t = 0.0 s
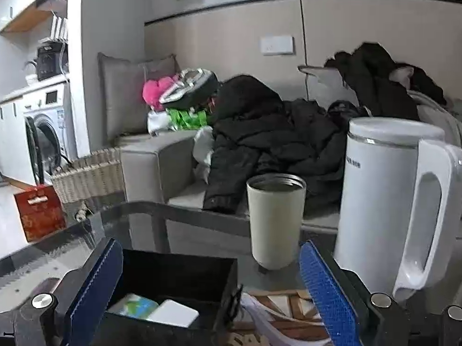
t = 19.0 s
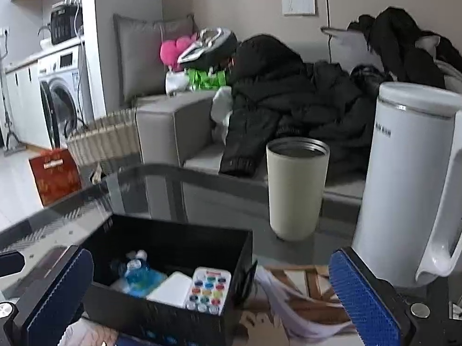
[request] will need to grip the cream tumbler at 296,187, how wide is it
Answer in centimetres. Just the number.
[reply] 7.5
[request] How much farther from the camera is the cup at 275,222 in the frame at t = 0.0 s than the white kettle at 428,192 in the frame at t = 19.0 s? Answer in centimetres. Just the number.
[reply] 15.1
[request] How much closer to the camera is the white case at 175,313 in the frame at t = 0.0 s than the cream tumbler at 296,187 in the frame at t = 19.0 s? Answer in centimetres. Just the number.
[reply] 5.6
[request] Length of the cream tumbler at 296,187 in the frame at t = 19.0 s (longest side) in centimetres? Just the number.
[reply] 14.7
